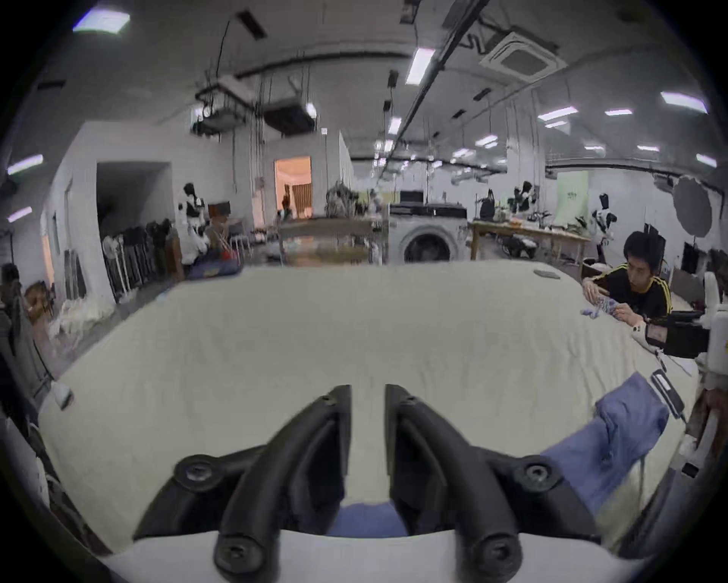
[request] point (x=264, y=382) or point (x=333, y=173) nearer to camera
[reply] point (x=264, y=382)
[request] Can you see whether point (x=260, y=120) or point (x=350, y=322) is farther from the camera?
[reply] point (x=260, y=120)
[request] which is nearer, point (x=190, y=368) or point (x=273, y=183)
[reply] point (x=190, y=368)
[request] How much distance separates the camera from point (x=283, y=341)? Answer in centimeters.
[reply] roughly 43.9 centimeters
